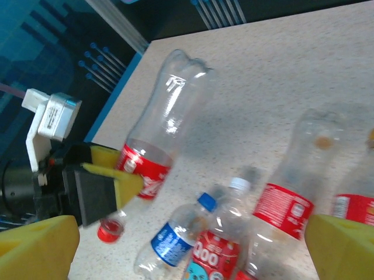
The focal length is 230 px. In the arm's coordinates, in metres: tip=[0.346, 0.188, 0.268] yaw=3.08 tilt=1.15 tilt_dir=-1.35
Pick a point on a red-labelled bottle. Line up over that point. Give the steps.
Red-labelled bottle: pixel (287, 203)
Spot straight below the gripper: (305, 274)
Offset right in the picture ≈ 0.009 m, after correcting for the viewing angle (in raw pixels, the point is left of the landing spot)
Offset up in the picture ≈ 0.067 m
Picture right, in the arm's axes = (cos(yaw), sin(yaw)) = (cos(3.08), sin(3.08)) = (-0.998, 0.062)
Picture up, in the arm's axes = (-sin(yaw), cos(yaw)) = (-0.062, -0.998)
Move = offset right × picture right + offset up × picture up = 0.009 × (-0.998, 0.062) + 0.067 × (-0.062, -0.998) = (-0.013, -0.066) m
Goal = tip + move = (0.346, 0.188) + (-0.013, -0.066) = (0.333, 0.122) m
Length of the move = √((-0.013)² + (-0.066)²) = 0.067 m
Already lined up (within 0.02 m)? 0.067 ≥ 0.02, so no
